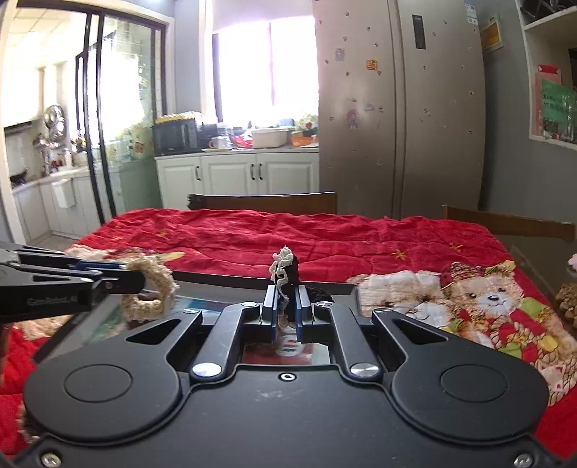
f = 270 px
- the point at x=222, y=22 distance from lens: 6.1 feet.
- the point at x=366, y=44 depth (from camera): 3.5 feet.
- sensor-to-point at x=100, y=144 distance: 4.9 feet.
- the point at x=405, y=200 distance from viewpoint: 4.3 feet.
